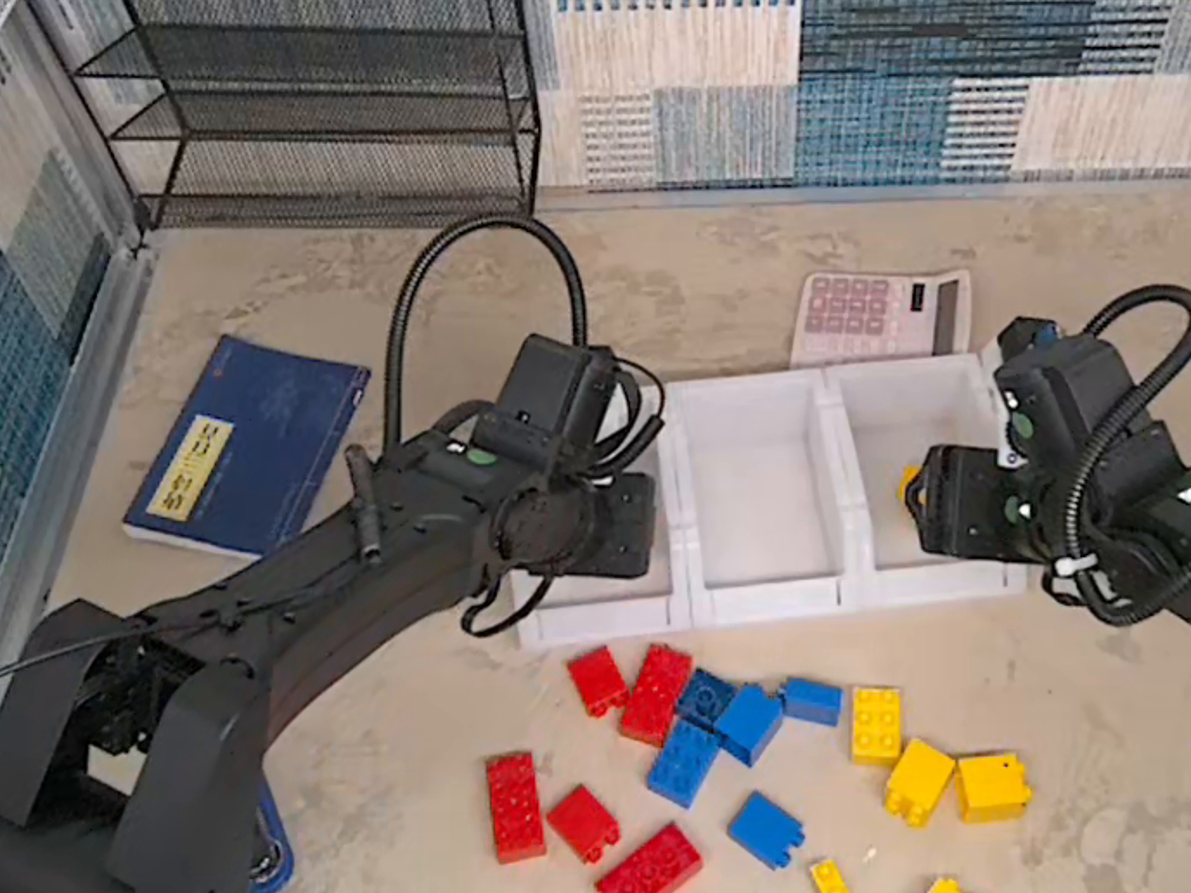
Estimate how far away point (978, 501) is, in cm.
77.7
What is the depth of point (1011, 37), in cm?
114.3
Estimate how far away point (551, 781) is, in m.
0.883
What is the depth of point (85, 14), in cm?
109.9
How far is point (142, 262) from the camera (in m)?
1.221
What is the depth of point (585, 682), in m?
0.913
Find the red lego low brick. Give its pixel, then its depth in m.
(665, 859), 0.835 m
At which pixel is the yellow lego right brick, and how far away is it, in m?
(992, 788), 0.856 m
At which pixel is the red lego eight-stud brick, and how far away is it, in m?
(662, 677), 0.910 m
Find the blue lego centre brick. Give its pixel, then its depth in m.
(767, 831), 0.862 m
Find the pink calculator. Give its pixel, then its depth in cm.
(843, 314), 112.0 cm
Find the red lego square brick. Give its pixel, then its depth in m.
(599, 682), 0.914 m
